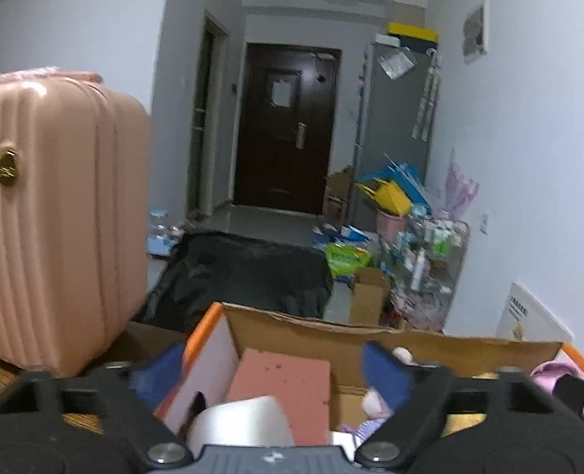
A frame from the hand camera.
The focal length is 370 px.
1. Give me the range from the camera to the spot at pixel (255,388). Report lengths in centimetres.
24 centimetres.
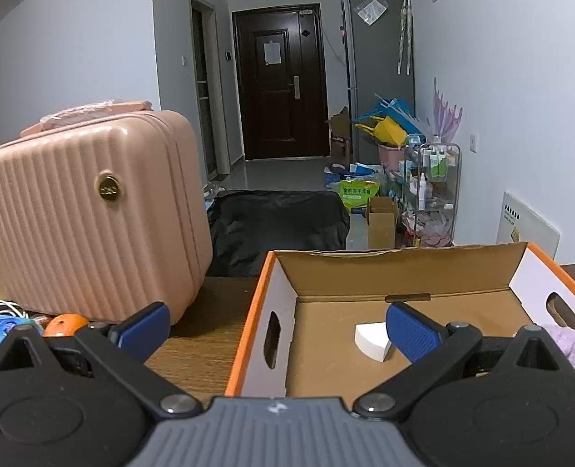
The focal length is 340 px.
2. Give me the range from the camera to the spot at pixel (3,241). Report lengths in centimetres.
32 centimetres.
